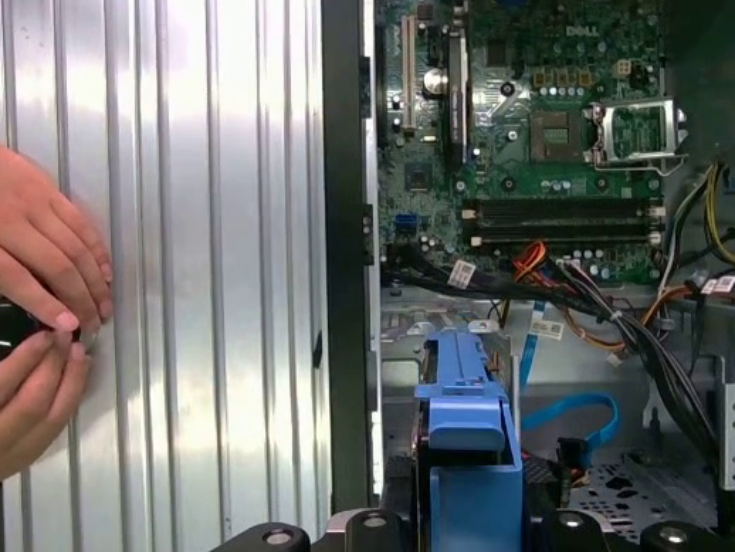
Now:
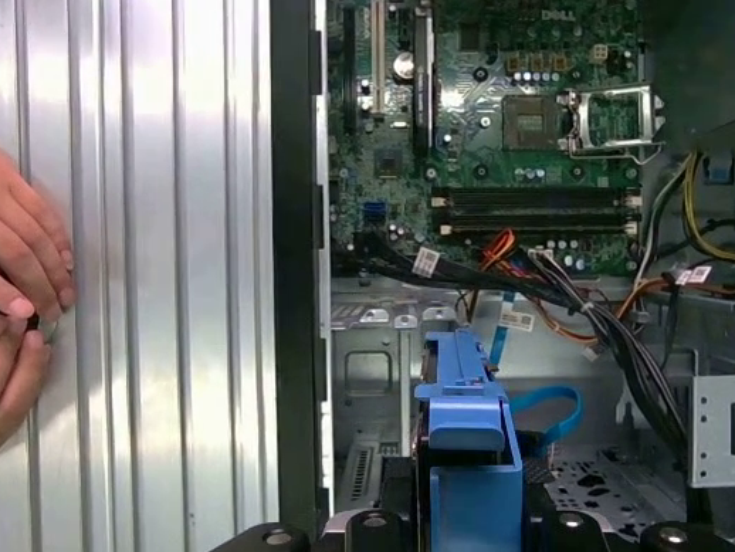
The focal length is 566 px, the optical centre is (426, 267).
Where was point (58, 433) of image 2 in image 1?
[99, 438]
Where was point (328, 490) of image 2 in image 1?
[378, 496]
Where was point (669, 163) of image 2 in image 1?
[690, 174]
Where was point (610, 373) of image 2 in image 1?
[638, 380]
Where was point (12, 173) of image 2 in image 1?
[53, 190]
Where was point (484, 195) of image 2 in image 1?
[512, 206]
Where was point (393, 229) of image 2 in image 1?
[425, 240]
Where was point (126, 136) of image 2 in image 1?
[163, 152]
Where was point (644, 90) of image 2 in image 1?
[667, 104]
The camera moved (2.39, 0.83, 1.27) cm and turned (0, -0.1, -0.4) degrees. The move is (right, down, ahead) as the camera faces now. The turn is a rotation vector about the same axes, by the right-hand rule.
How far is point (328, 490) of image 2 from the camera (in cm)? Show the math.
Match in image 1: (378, 496)
Lens distortion: small
Without the rotation = (378, 496) rotated by (0, 0.1, 0.4) degrees = (377, 496)
Shift in x = 377 - 328 = 49 px
Pixels from centre = 377 - 426 = -49 px
Depth = (focal length * move right - pixels from centre * move ahead) / shift = (566 * 2.39 - (-49) * 1.27) / 49 = (1352.74 - (-62.23)) / 49 = 1414.97 / 49 = 28.9 cm
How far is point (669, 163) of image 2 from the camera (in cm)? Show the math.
Match in image 1: (690, 174)
Lens distortion: small
Without the rotation = (690, 174) rotated by (0, 0.1, 0.4) degrees = (692, 176)
Shift in x = 692 - 669 = 23 px
Pixels from centre = 692 - 426 = 266 px
Depth = (focal length * move right - pixels from centre * move ahead) / shift = (566 * 2.39 - 266 * 1.27) / 23 = (1352.74 - 337.82) / 23 = 1014.92 / 23 = 44.1 cm
